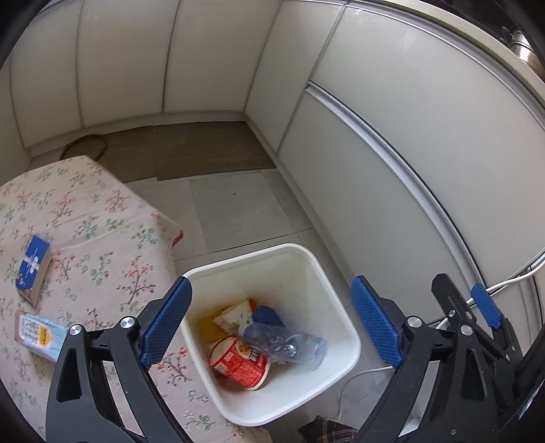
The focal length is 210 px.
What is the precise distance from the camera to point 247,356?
1.047 ft

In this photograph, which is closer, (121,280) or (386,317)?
(386,317)

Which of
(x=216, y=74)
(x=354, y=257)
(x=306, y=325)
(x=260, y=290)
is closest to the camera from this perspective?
(x=306, y=325)

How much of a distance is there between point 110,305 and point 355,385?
2.005 feet

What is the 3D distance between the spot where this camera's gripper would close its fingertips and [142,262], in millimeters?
208

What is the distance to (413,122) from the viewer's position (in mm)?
314

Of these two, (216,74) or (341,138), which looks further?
(216,74)

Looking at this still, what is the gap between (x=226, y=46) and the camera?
0.61m

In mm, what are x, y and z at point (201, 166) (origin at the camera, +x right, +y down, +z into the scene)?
(-266, -214, 739)

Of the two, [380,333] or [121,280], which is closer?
[380,333]

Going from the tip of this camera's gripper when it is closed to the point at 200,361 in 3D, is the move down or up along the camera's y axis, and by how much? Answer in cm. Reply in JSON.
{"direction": "down", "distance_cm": 12.5}

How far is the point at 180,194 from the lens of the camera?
0.64m

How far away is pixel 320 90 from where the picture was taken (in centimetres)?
49.8

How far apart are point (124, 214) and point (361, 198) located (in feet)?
1.64

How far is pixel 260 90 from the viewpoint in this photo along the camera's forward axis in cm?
77.2

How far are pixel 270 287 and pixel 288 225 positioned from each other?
0.33 meters

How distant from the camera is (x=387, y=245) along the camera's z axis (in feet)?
1.41

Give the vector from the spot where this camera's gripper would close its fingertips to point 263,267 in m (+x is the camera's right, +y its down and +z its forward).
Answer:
(-0.014, 0.035, 0.193)

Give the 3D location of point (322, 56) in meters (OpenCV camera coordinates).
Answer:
(0.145, -0.483, 0.456)

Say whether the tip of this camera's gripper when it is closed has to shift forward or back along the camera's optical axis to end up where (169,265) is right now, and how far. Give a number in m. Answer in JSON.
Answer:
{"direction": "forward", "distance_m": 0.137}

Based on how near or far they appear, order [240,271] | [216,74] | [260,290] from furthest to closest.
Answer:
[216,74], [260,290], [240,271]

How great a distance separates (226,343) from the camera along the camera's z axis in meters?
0.34

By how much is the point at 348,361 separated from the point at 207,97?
3.364ft

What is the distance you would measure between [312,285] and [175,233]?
265 mm

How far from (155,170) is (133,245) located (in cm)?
51.8

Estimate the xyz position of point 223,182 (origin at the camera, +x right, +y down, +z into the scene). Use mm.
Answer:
(-176, -146, 729)

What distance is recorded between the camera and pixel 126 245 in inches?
9.64
